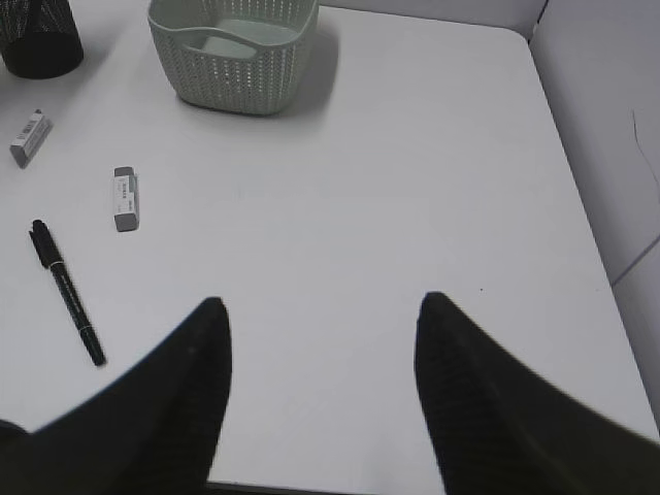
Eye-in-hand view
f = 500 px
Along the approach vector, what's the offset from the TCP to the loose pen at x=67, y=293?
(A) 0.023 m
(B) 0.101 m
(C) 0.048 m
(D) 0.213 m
D

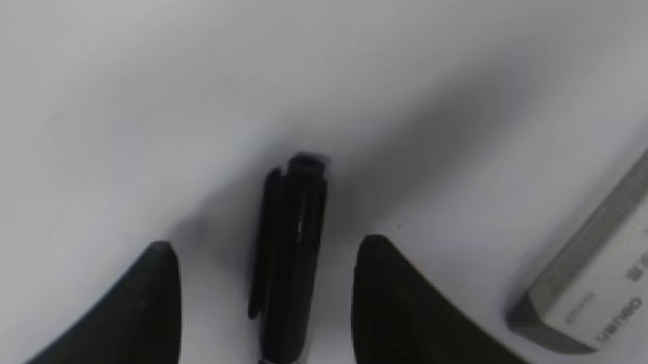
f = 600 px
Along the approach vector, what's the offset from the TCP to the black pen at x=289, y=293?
0.006 m

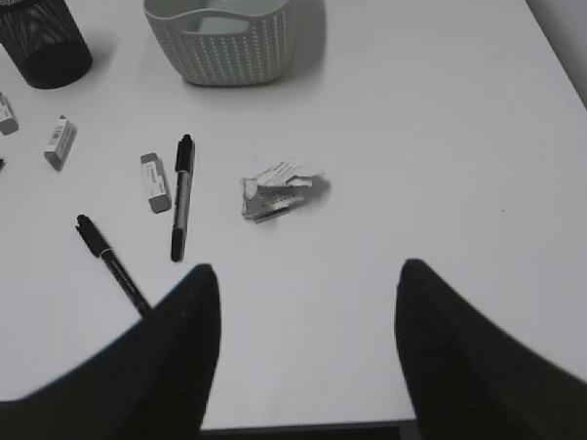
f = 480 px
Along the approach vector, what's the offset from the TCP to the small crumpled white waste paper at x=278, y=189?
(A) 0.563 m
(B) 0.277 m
B

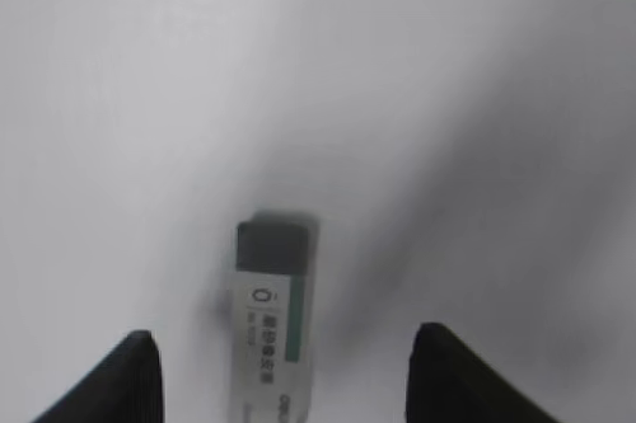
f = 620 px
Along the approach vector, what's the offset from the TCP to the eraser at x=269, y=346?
0.014 m

